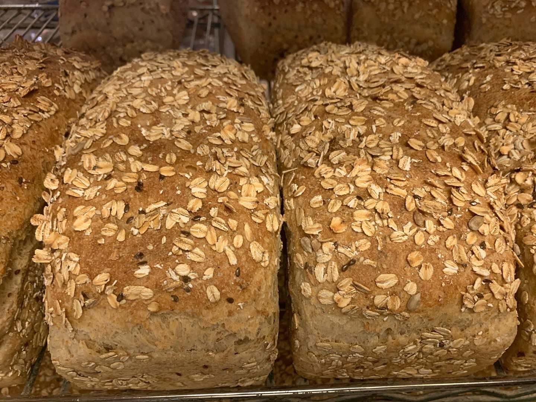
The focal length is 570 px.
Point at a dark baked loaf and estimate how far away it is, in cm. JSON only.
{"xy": [166, 230], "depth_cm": 29.4}
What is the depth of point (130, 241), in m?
0.292
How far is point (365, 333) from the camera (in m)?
0.299
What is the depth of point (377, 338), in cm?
30.0
